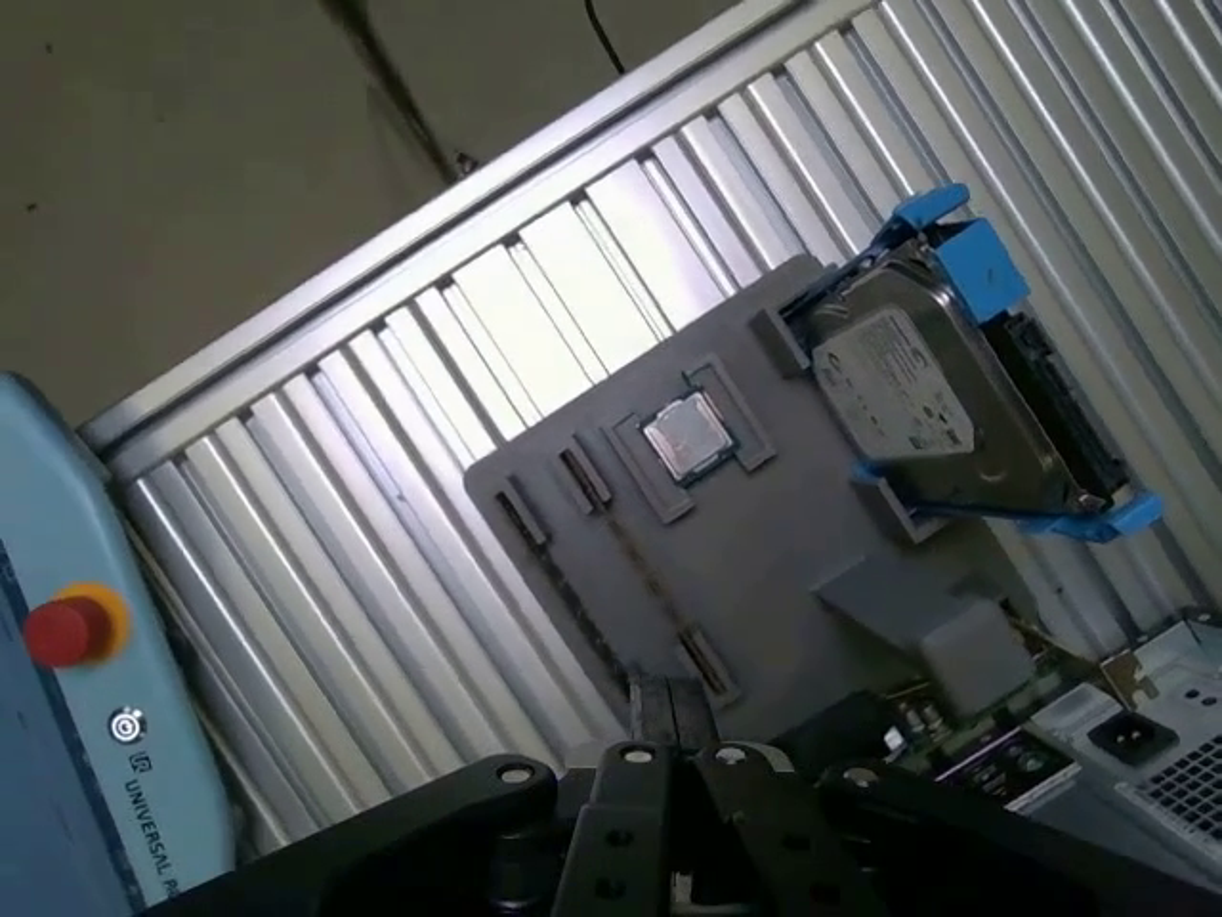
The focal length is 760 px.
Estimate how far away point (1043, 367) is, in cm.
22.1
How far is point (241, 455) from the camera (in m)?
0.374
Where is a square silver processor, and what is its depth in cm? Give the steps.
Location: (690, 438)
Edges: (668, 404), (711, 467)
Apparent size = √((711 − 668)² + (467 − 404)²) = 76 px
True size ≈ 3.6 cm
Distance from the camera = focal length × true size / apparent size = 760 × 3.6 / 76 = 36.0 cm
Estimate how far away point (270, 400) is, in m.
0.373
